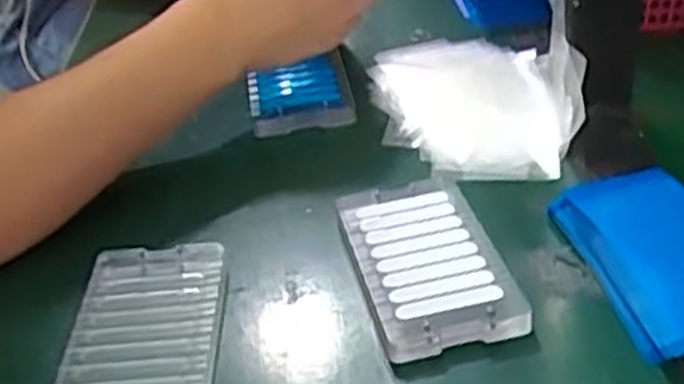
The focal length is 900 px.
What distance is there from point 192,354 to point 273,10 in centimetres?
25.6

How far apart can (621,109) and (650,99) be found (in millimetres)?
133

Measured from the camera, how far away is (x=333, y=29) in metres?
0.616

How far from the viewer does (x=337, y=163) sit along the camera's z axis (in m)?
0.549

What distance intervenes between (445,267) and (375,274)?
0.111 feet

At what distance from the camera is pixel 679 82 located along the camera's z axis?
2.215 ft

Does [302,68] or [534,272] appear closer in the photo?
[534,272]

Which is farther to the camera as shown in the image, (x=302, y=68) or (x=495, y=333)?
(x=302, y=68)

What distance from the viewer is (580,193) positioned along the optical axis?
17.95 inches

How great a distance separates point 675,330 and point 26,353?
31.4 centimetres

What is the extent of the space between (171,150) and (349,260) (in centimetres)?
16.1

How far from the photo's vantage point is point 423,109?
58.7 cm

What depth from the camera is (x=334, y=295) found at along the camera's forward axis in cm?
42.8

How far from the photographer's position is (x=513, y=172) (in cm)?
52.4

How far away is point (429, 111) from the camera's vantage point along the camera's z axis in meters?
0.585

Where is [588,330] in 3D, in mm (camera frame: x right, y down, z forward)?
(112, 63, 407)

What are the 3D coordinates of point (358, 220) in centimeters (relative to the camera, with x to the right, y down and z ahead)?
(0.9, 1.5, 47.6)

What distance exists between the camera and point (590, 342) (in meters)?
0.399

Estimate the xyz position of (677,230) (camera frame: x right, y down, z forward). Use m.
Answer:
(0.158, 0.018, 0.423)

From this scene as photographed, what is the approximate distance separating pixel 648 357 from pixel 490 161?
0.591ft

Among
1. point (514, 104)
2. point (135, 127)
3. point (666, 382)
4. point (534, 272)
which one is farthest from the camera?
point (514, 104)

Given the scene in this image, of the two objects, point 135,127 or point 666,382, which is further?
point 135,127

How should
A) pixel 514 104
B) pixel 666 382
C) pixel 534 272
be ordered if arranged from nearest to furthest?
pixel 666 382, pixel 534 272, pixel 514 104
